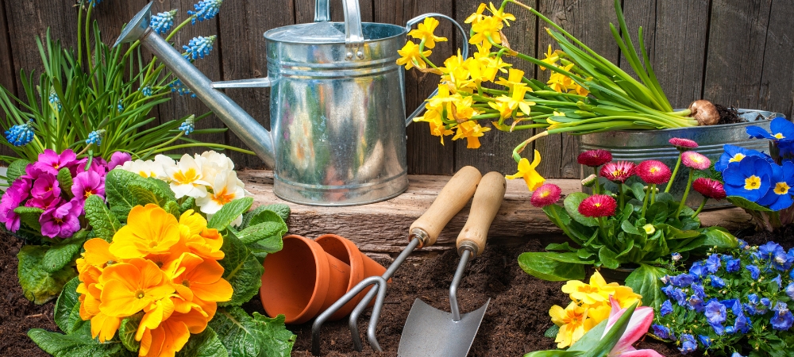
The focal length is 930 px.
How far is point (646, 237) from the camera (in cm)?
110.7
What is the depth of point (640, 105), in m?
1.242
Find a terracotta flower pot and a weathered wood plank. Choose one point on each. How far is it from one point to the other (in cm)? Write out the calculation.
Terracotta flower pot: at (302, 280), depth ≈ 127.0 cm
Weathered wood plank: at (414, 205), depth ≈ 136.6 cm
Difference in the image plane ≈ 18.3 cm
Depth difference = 136.6 − 127.0 = 9.6 cm
Distance = √(difference in the image plane² + depth difference²) = √(18.3² + 9.6²) = 20.7 cm
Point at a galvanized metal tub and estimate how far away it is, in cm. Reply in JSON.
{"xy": [669, 154], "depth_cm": 122.7}
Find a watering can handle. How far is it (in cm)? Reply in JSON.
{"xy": [463, 52], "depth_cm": 140.6}
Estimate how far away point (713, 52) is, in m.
1.410
